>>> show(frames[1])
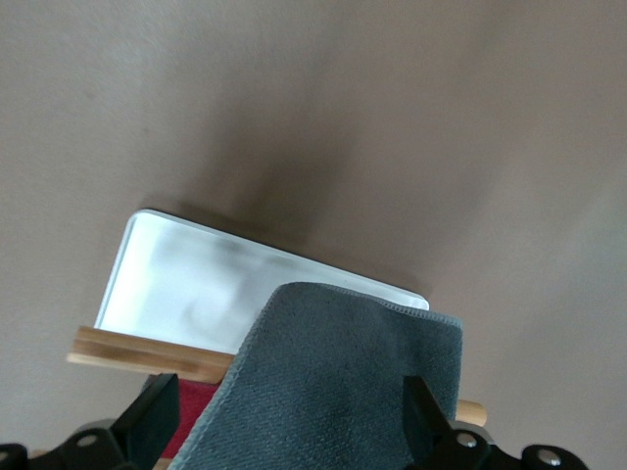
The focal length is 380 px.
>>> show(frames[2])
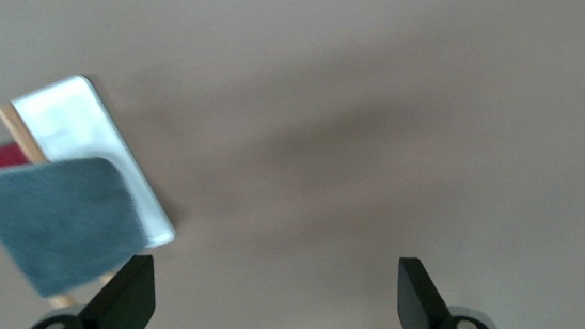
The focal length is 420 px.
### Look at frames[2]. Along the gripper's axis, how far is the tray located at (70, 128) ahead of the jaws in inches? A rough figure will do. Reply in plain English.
The gripper's remaining advance to be level with the tray located at (70, 128) is 14 inches.

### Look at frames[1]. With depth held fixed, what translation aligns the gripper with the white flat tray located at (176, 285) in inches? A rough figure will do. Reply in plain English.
Pointing the fingers straight at the white flat tray located at (176, 285) calls for a shift of 3 inches left and 1 inch up.

